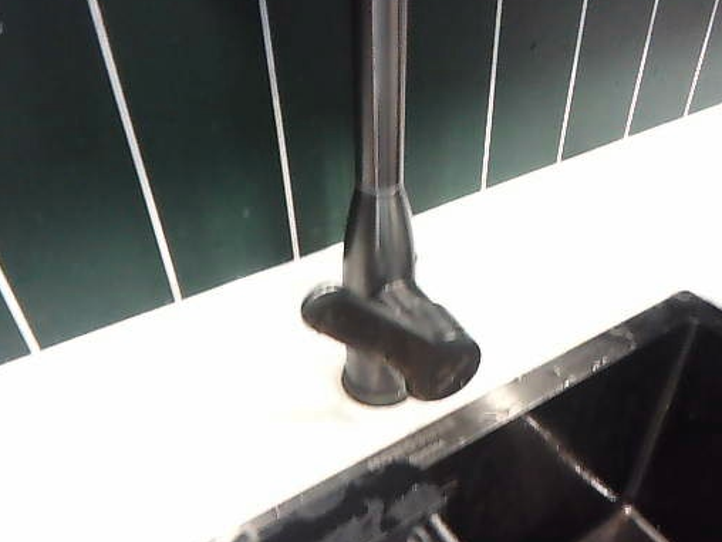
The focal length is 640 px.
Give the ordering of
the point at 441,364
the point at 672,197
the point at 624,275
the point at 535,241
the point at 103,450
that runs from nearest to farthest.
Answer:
1. the point at 441,364
2. the point at 103,450
3. the point at 624,275
4. the point at 535,241
5. the point at 672,197

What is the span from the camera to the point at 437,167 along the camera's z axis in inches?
17.51

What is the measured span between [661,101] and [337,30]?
32.7 centimetres

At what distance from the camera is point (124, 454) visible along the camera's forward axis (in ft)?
1.215

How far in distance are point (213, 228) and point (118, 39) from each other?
0.365ft

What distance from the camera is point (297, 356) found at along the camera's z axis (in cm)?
42.5

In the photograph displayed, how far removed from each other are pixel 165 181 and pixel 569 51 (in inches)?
11.46

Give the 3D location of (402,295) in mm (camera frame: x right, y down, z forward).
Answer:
(22, 13, 333)

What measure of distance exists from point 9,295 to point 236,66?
0.527 feet

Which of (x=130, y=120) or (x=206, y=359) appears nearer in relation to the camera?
(x=130, y=120)

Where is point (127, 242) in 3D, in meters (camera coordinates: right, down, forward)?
(-0.124, -0.015, 0.351)

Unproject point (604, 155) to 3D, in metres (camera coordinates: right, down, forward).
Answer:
(0.202, -0.096, 0.532)

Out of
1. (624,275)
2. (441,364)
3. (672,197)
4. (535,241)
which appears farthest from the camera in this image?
(672,197)

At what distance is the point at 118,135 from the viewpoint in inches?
12.63

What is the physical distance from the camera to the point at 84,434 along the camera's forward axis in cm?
38.1

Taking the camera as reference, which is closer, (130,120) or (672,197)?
(130,120)

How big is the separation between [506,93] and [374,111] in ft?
0.614

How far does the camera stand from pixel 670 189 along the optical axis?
22.98 inches

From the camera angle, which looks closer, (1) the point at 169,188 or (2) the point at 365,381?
(1) the point at 169,188

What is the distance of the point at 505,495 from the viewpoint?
0.417m

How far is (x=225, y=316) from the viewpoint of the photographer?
1.315ft

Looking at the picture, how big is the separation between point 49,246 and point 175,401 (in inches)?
4.80

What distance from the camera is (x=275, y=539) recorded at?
31.6 cm
